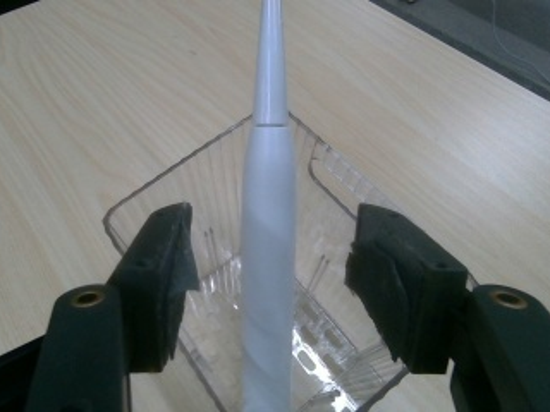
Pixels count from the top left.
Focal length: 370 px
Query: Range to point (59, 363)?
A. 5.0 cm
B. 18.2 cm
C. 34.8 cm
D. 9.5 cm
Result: A. 5.0 cm
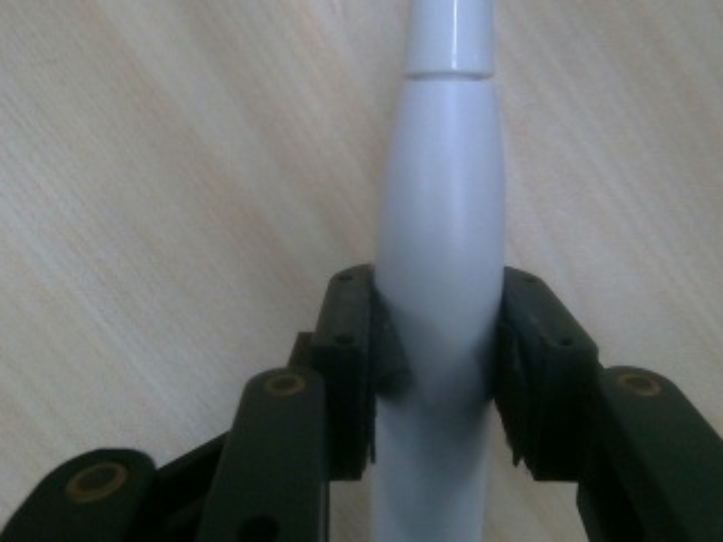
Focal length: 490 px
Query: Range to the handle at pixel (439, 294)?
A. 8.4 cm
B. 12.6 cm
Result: A. 8.4 cm
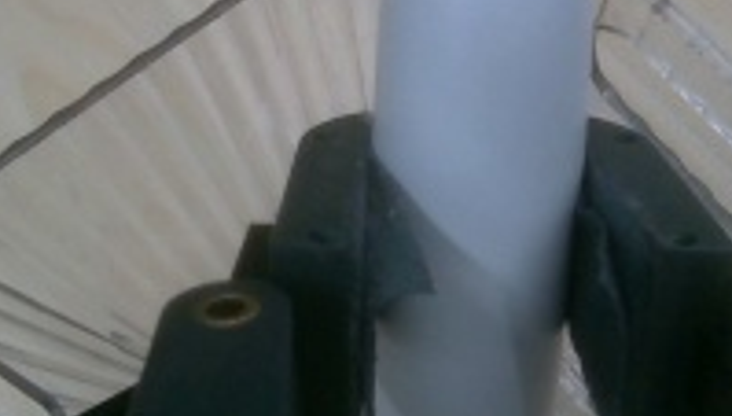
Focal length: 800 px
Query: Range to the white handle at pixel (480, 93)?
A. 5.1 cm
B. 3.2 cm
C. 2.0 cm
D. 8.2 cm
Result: D. 8.2 cm
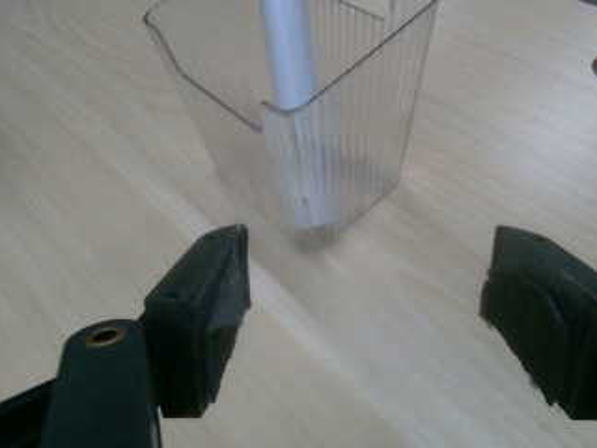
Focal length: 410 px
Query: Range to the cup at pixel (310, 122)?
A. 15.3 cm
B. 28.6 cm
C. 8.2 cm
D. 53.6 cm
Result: A. 15.3 cm
